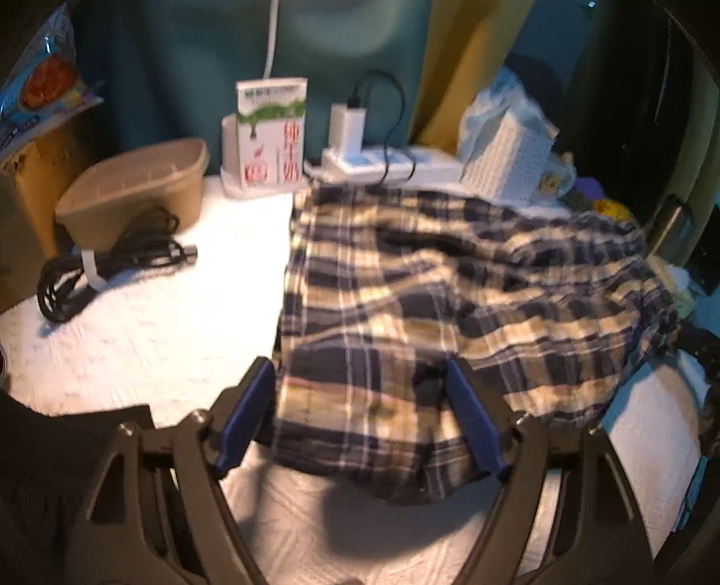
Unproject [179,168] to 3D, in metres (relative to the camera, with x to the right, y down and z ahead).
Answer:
(-0.151, -0.105, 0.180)

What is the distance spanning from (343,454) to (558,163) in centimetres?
48.2

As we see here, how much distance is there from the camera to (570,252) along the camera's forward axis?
0.692 ft

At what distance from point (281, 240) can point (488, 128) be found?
284 mm

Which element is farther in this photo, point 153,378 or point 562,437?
point 153,378

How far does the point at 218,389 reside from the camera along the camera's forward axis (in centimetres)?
13.1

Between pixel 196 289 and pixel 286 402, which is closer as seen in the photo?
pixel 286 402

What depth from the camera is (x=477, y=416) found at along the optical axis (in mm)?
80

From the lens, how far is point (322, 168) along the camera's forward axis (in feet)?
1.030

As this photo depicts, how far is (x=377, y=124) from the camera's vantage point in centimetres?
29.9

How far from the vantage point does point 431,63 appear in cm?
24.4

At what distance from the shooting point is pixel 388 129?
30.8 centimetres

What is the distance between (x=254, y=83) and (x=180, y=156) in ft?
0.313

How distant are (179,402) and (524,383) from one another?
0.581 ft

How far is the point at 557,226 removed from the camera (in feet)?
0.760

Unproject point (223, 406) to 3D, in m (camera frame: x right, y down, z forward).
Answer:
(-0.043, 0.036, 0.076)

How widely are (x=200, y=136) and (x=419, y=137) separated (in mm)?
298

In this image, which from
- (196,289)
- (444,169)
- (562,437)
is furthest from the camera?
(444,169)

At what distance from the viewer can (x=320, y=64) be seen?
8.43 inches

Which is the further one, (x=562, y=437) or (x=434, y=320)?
(x=434, y=320)

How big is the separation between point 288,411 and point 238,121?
23.3 cm

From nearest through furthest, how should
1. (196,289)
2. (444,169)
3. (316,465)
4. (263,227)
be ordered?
(316,465) < (196,289) < (263,227) < (444,169)

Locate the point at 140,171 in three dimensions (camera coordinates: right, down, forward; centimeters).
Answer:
(-19.6, -11.1, 17.3)
